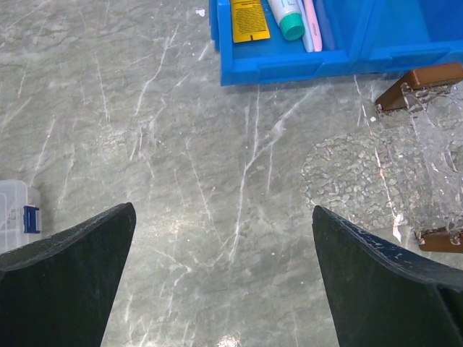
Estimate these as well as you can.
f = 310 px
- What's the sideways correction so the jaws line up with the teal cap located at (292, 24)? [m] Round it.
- 0.07 m right
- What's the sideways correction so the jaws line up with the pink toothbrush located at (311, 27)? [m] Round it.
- 0.10 m right
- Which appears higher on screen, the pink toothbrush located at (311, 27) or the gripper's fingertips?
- the pink toothbrush located at (311, 27)
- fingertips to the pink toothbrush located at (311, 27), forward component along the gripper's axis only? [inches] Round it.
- 12 in
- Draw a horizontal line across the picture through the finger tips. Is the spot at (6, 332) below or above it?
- below
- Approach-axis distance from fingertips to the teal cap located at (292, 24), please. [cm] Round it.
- 30 cm
